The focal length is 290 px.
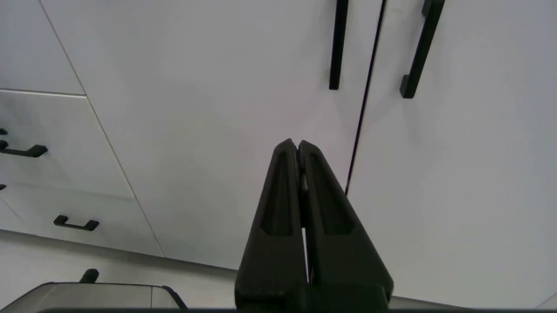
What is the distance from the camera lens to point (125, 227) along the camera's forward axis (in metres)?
0.60

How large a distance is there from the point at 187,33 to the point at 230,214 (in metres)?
0.30

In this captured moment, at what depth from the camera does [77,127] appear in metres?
0.43

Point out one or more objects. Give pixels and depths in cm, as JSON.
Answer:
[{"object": "white cabinet doors", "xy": [217, 104], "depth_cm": 35.6}]

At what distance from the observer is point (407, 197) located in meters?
0.39

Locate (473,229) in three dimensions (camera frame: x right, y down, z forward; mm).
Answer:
(274, 103, 401)

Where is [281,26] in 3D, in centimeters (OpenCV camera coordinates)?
(0.3, -12.8, 28.1)

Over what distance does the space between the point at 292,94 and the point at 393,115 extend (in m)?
0.11

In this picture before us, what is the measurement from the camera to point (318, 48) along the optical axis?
287 millimetres

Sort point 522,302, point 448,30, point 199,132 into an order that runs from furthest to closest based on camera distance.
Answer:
1. point 522,302
2. point 199,132
3. point 448,30

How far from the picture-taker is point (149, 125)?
403 mm

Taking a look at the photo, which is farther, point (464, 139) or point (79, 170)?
point (79, 170)

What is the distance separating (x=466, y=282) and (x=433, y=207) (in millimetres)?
204

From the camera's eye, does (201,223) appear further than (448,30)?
Yes

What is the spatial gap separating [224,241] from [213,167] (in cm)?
19.4

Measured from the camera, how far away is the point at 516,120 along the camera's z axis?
0.957 ft

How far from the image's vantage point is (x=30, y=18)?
33.6 cm

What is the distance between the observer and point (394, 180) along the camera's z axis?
375 mm
